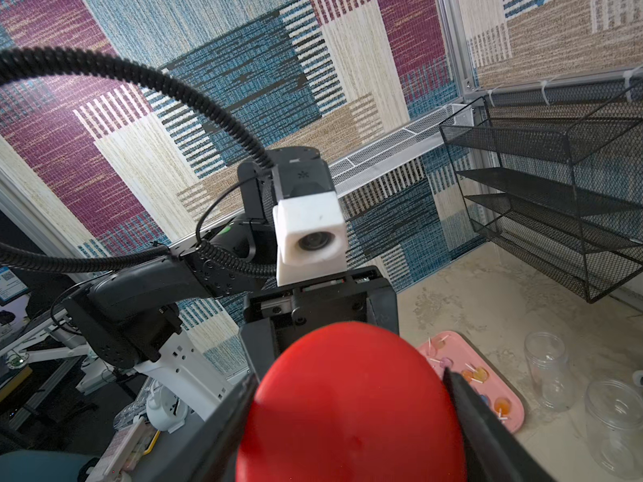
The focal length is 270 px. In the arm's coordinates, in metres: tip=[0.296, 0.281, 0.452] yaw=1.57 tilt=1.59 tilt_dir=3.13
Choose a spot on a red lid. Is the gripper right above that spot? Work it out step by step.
Red lid: pixel (352, 414)
Going straight down, the gripper lands at: (353, 392)
Offset right in the picture ≈ 0.004 m
Offset up in the picture ≈ -0.016 m
Picture right, in the arm's axes = (cos(yaw), sin(yaw)) = (cos(1.57), sin(1.57)) = (0.001, 1.000)
Picture up, in the arm's axes = (-sin(yaw), cos(yaw)) = (-1.000, 0.001)
Move = offset right × picture right + offset up × picture up = 0.004 × (0.001, 1.000) + (-0.016) × (-1.000, 0.001) = (0.016, 0.004) m
New position = tip + move = (0.296, 0.281) + (0.016, 0.004) = (0.312, 0.285) m
Distance to move = √(0.016² + 0.004²) = 0.016 m
Lined up (within 0.02 m)? 0.016 < 0.02, so yes
